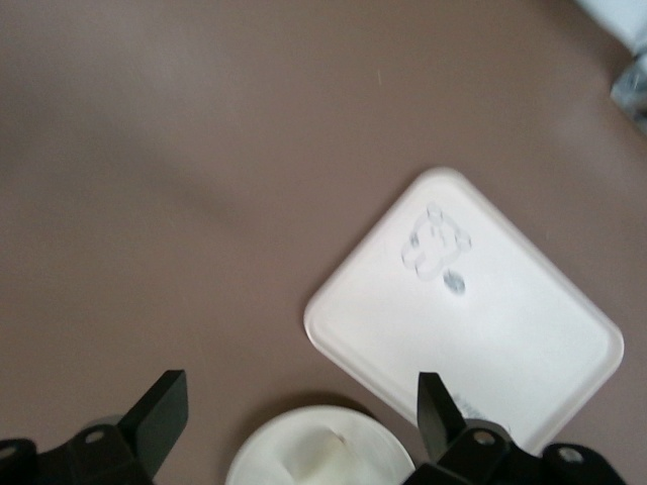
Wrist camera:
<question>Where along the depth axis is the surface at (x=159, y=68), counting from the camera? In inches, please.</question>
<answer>About 14 inches from the camera.</answer>
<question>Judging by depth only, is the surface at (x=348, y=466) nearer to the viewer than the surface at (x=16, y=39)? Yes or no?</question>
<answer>No.</answer>
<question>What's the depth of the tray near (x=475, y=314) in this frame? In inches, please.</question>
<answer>Around 16 inches.</answer>
